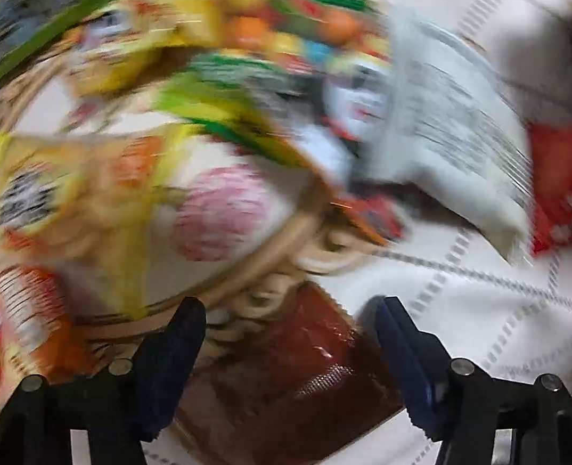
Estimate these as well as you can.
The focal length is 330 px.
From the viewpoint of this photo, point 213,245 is 4.5 in away.
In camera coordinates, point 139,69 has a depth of 4.5 in.
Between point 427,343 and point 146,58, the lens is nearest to point 427,343.
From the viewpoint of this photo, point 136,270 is 4.5 in away.
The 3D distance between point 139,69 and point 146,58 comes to 0.2 in.
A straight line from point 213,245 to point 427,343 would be 3.1 in long.
